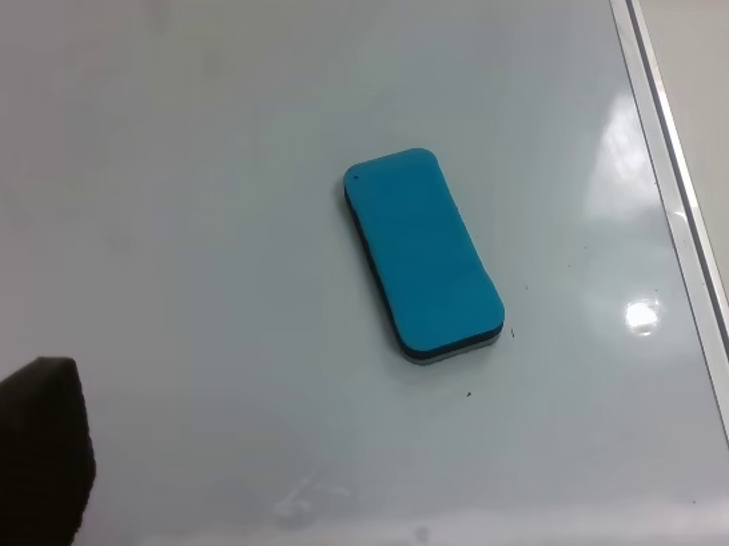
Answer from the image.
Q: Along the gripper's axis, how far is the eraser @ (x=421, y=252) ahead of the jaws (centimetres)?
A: 25.4 centimetres.
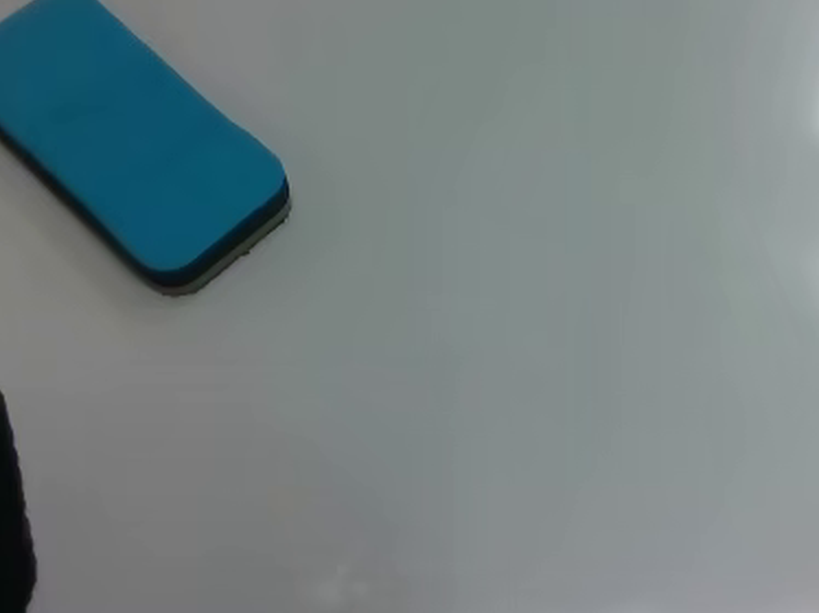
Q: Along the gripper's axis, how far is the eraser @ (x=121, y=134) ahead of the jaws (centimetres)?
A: 27.3 centimetres.
